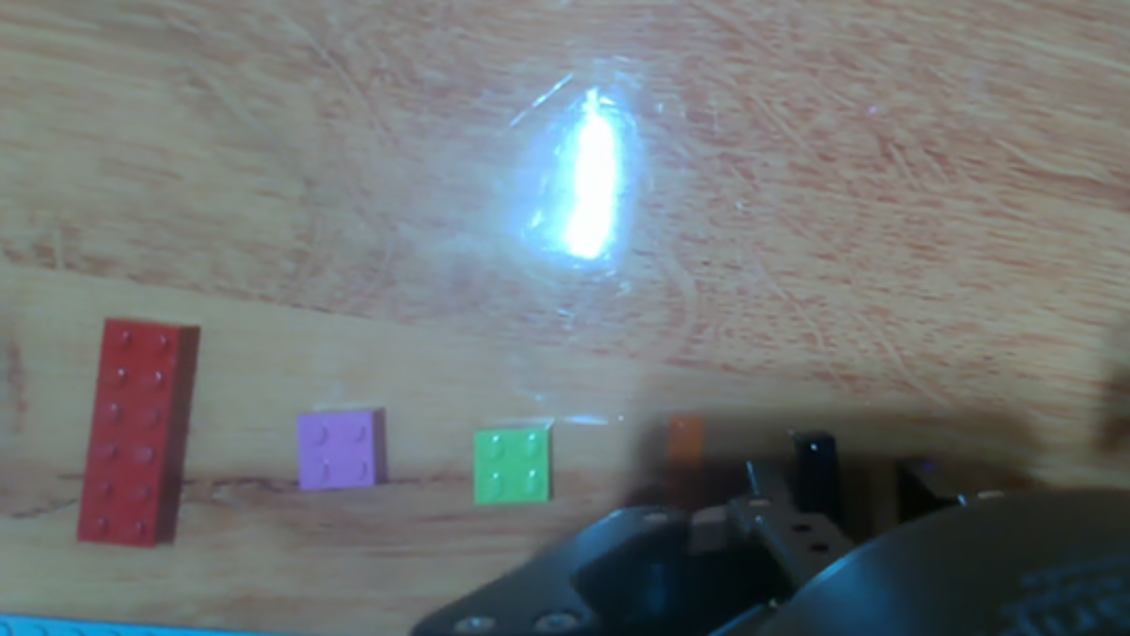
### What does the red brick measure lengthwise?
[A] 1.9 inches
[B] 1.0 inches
[A]

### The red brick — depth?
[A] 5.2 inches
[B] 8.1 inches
[B]

